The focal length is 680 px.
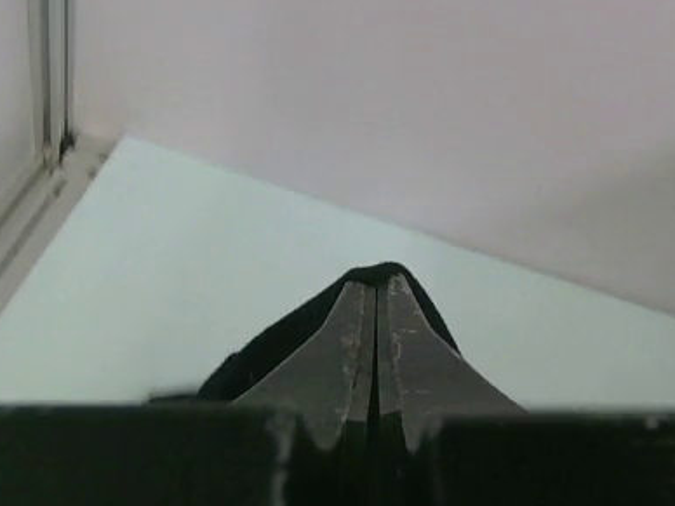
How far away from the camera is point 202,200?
737 millimetres

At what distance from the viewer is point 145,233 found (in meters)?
0.69

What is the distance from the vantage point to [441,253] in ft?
2.56

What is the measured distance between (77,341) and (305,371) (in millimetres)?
555

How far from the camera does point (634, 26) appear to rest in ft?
1.88

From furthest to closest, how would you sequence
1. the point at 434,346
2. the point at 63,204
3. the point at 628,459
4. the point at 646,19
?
1. the point at 63,204
2. the point at 646,19
3. the point at 434,346
4. the point at 628,459

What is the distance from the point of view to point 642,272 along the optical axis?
2.581ft

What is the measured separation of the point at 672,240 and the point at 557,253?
0.13 metres

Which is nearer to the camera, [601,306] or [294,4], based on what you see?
[294,4]

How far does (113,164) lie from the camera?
739mm

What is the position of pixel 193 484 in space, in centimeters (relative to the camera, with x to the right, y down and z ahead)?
(-0.7, 1.1, 3.3)

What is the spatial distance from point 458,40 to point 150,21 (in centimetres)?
29.9

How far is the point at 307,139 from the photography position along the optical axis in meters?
0.73

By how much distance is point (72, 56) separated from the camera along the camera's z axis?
0.70m

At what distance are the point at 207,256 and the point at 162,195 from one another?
91 mm

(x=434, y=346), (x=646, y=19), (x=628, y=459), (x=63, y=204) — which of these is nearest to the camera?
(x=628, y=459)

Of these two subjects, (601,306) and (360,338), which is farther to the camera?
(601,306)

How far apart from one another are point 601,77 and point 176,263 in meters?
0.44

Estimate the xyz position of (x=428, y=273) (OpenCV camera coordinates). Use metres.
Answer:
(0.102, 0.022, 0.752)

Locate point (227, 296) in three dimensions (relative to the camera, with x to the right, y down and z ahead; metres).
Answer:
(-0.105, 0.041, 0.667)

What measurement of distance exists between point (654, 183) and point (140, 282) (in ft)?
1.74

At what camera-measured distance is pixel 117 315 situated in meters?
0.63
